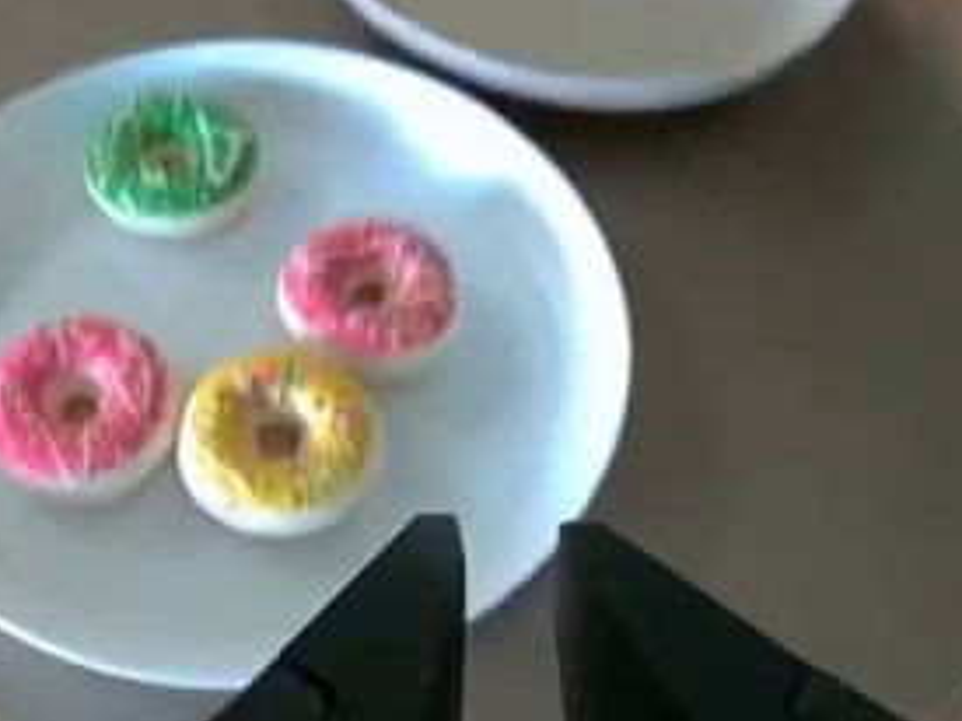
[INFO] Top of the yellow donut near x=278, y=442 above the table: 0.024 metres
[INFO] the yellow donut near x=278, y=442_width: 0.050 metres
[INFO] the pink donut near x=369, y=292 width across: 0.048 metres
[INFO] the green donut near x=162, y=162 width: 0.048 metres
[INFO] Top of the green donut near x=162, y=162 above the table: 0.026 metres
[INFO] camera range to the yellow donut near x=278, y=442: 0.286 metres
